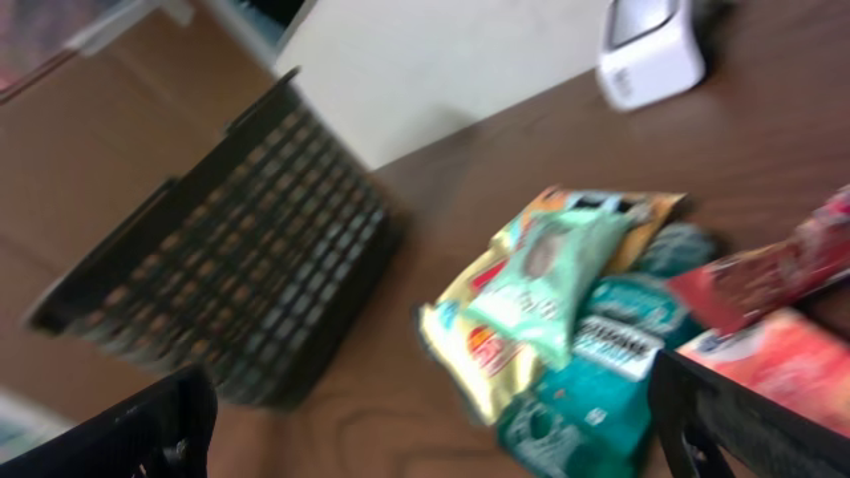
How far ahead of the fingertips is the red wrapper at pixel (757, 280), measured along the gripper's pointing direction? In centimeters, please. Round it. Don't use digits. -> eleven centimetres
fingers to the packet at pixel (526, 303) how far
In centimeters, please. Round it. Don't use digits. -> twenty centimetres
The red wrapper at pixel (757, 280), left of the hand or right of it? -> right
